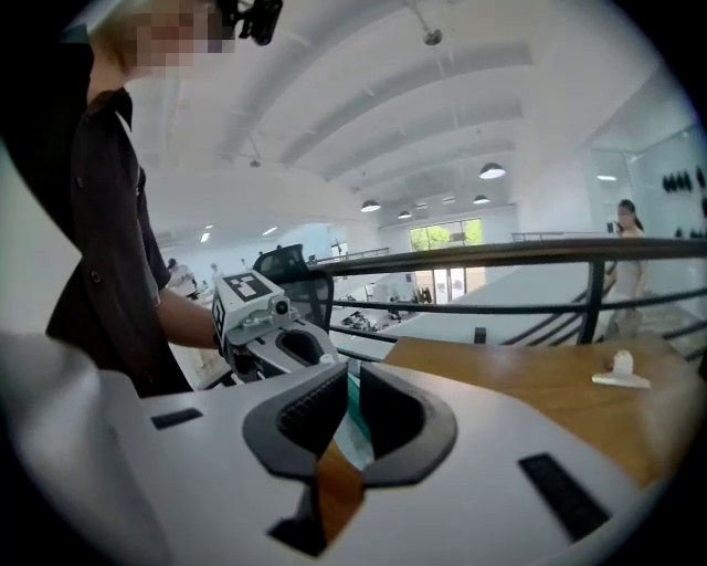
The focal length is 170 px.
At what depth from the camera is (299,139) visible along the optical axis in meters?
2.986

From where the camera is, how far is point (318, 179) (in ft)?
15.904

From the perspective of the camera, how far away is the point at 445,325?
2.046m

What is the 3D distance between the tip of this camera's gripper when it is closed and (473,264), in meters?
0.596

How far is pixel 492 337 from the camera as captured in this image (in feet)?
5.445

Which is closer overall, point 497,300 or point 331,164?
point 497,300

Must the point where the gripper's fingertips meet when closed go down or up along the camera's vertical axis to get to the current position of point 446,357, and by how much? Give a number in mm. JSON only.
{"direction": "down", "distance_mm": 174}

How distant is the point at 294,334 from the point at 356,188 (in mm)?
6391

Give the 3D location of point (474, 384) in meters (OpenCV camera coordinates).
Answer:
(0.282, 0.244, 0.295)

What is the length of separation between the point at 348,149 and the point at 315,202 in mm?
1974

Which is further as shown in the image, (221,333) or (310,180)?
(310,180)

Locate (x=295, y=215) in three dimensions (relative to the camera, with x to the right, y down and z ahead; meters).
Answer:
(-1.722, -1.921, 4.701)

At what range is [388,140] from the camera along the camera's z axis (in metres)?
3.395

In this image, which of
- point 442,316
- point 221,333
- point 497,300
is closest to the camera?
point 221,333

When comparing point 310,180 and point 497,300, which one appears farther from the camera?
point 310,180

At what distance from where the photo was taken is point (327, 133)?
2843 millimetres

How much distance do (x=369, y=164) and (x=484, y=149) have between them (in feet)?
10.859

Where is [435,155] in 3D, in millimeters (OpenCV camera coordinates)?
(2326, -3446, 3736)

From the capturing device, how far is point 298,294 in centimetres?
80.8

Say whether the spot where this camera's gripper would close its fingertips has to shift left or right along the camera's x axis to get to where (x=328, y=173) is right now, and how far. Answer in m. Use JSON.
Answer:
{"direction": "left", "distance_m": 0.737}

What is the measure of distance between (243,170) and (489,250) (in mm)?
4875

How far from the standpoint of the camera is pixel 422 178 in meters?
4.904

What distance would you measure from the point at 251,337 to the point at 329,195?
5.981 metres

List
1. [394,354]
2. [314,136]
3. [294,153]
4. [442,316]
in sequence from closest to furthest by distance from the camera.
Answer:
[394,354]
[442,316]
[314,136]
[294,153]

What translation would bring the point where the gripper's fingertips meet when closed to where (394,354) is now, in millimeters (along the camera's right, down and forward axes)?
(141, 187, 386)

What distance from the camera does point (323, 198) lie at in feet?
17.033

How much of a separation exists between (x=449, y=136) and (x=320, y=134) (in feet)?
9.980
